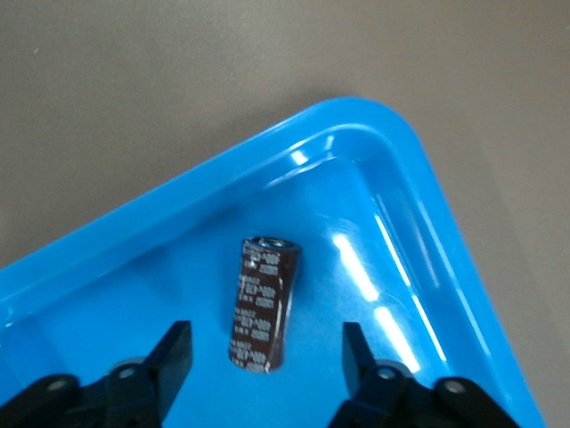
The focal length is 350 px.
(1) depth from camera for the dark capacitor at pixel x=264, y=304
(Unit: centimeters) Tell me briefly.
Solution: That's 15.8 cm.
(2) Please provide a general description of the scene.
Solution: A glossy blue tray with a rounded corner rests on a plain greyish-brown surface. Inside it is a dark brown cylindrical component with pale printed markings, which resembles a capacitor. Two black gripper jaws extend into view from the bottom edge of the photo.
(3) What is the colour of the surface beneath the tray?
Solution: Greyish brown
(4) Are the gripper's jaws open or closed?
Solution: The gripper's jaws are open, with a gap between them.
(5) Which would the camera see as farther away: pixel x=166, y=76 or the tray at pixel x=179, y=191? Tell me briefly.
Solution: Pixel x=166, y=76 lies farther out.
